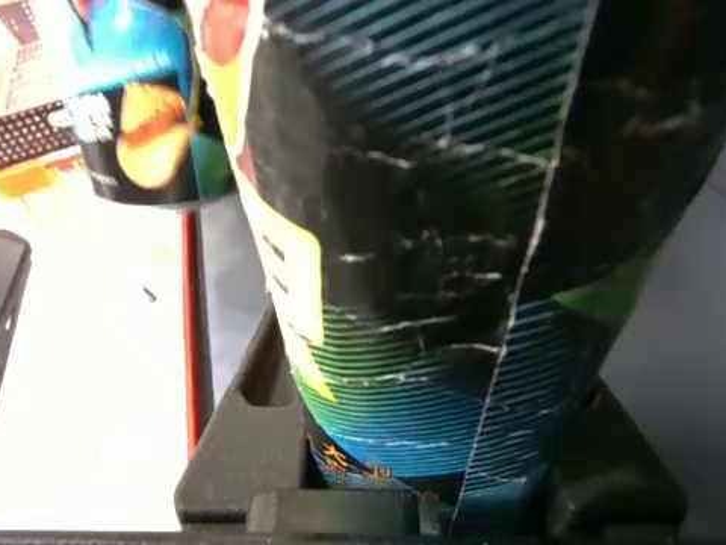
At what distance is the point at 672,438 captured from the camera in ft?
0.642

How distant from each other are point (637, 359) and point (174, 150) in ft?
0.699

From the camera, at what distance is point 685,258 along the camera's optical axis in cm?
25.4

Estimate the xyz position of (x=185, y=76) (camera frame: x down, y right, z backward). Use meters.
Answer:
(-0.066, -0.060, -0.166)

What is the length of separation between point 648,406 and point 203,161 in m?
0.205

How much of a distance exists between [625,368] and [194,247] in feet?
0.787

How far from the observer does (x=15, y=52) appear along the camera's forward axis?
74.2 cm

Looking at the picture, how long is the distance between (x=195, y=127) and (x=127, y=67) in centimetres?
2.8

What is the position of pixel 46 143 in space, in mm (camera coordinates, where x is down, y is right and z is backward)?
(-167, -409, -636)

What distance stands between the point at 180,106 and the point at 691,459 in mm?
231

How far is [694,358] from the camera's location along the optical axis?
0.712ft

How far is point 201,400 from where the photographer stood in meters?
0.224

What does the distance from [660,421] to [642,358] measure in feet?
0.100

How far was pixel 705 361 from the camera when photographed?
0.706ft

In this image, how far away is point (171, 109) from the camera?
170 mm

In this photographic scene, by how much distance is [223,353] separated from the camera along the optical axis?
243mm

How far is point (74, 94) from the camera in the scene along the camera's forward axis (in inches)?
6.59

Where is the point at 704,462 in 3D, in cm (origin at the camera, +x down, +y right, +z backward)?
(7.3, 13.1, -18.8)
